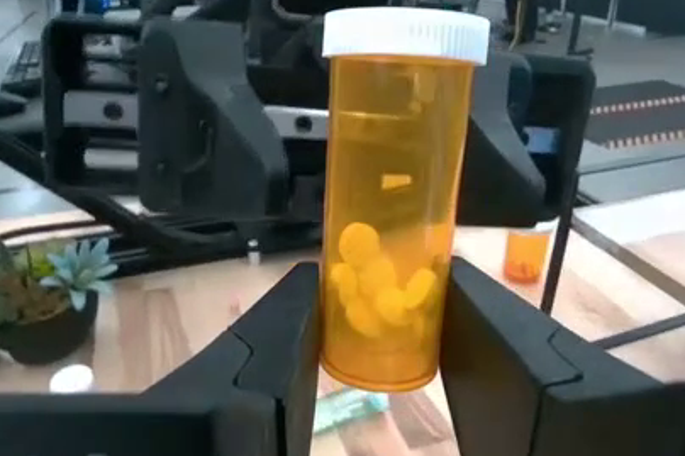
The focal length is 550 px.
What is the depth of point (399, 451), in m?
0.384
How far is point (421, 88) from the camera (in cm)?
8.5
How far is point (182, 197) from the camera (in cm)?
14.5
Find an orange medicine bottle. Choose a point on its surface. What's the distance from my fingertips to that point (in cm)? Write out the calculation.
Where the fingertips would meet: pixel (372, 286), depth ≈ 10.9 cm
Orange medicine bottle: pixel (404, 51), depth ≈ 8.4 cm
Ahead = object depth - fingertip depth = 8.4 - 10.9 = -2.5 cm
Right of the fingertips ≈ 0.2 cm
Down from the fingertips ≈ -4.0 cm
Distance = √(ahead² + right² + down²) = √((-2.5)² + 0.2² + (-4.0)²) = 4.7 cm
